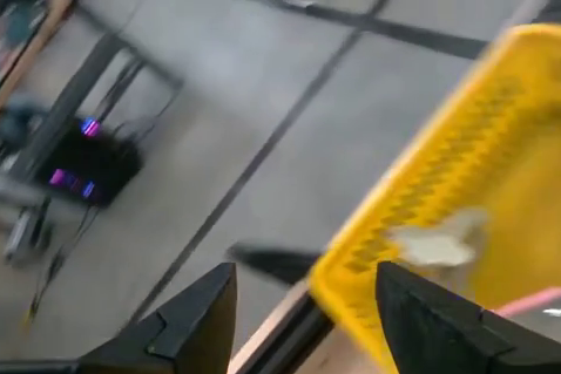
the yellow bin at column 504, row 154 side-to-side offset relative to the gripper = Right by 0.109 m.
Wrist image vertical direction from the tool axis for the yellow bin at column 504, row 154 = Up.
camera-to-yellow bin at column 504, row 154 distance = 0.198 m.
